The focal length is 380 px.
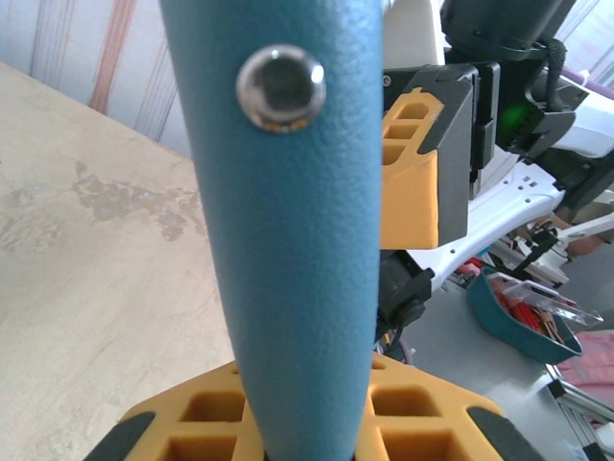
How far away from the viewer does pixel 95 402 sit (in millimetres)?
305

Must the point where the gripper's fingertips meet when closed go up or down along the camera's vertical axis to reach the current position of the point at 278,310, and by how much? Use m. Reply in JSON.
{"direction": "up", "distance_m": 0.024}

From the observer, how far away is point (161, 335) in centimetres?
38.2

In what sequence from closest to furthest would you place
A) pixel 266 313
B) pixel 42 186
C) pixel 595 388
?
1. pixel 266 313
2. pixel 42 186
3. pixel 595 388

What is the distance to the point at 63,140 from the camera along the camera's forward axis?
525mm

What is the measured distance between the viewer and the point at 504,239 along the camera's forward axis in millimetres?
1249

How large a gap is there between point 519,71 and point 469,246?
0.254 metres

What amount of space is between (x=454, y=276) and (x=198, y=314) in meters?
0.658

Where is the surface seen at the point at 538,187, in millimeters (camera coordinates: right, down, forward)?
(287, -49, 452)

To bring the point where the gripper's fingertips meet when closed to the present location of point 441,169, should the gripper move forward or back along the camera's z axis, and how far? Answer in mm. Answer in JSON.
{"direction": "forward", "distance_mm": 27}

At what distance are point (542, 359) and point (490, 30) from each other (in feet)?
2.568

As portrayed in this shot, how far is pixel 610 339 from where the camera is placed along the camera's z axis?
4.261 ft

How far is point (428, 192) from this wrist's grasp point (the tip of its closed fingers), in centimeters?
6.5

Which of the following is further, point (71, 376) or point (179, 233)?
point (179, 233)

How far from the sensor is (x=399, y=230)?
0.123m

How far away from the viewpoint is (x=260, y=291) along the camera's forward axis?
4.7cm

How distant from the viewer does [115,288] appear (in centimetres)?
39.4

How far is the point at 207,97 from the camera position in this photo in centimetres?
4.1

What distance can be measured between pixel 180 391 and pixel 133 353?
32.6 centimetres

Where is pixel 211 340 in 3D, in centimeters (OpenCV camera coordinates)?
(-10.0, 12.3, 40.9)

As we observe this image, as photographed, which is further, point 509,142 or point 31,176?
point 31,176

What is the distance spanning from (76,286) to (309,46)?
41.2 centimetres

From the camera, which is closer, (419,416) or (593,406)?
(419,416)

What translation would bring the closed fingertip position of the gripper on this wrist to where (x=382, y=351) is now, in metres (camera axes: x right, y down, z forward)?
(0.115, 0.147, 0.453)

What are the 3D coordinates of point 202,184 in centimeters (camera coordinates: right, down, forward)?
(-1.3, -0.5, 4.7)

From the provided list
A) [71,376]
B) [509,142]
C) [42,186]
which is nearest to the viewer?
[509,142]

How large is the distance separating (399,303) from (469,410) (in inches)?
15.64
